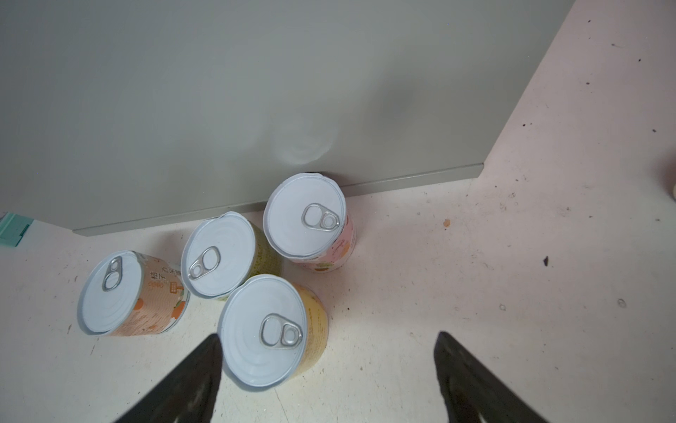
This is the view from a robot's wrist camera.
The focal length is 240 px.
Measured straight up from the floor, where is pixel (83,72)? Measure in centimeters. 18.4 cm.
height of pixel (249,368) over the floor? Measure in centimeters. 6.0 cm.
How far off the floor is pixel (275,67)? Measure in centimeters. 15.7 cm.
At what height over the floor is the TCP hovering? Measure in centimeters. 13.5 cm.
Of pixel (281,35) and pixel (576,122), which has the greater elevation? Pixel (281,35).
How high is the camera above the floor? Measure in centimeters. 23.8 cm.
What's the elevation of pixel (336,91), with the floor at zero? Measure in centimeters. 13.2 cm.
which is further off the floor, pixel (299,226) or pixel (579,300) Pixel (299,226).
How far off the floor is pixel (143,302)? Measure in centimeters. 5.2 cm.
